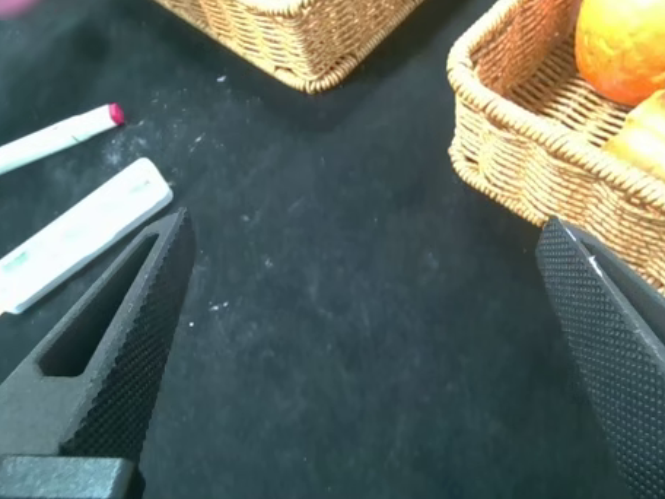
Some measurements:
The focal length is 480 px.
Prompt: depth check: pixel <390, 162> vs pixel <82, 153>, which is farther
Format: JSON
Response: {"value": "pixel <82, 153>"}

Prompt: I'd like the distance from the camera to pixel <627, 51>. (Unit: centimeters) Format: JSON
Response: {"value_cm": 21.2}

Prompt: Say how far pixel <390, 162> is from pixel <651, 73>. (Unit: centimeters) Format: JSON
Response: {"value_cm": 13.2}

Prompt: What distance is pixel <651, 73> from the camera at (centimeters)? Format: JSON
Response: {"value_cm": 21.3}

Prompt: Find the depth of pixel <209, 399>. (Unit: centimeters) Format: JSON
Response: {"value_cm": 24.2}

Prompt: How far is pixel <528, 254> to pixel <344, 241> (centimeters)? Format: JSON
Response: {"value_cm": 9.5}

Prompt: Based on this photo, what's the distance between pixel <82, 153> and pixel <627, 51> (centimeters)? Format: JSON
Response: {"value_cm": 34.4}

